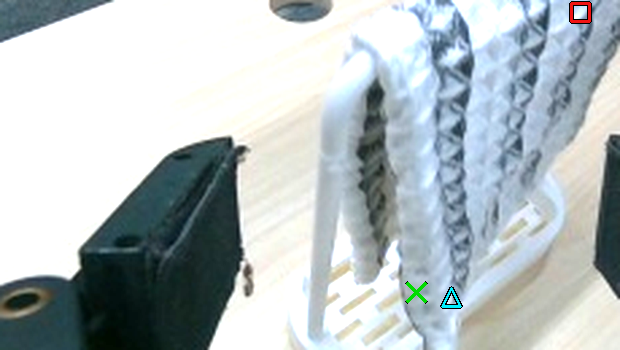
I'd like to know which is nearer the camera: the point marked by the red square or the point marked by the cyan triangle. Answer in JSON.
{"result": "point marked by the red square"}

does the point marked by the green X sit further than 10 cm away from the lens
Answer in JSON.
{"result": true}

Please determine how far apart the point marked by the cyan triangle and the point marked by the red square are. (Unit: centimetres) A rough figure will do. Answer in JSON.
{"result_cm": 10}

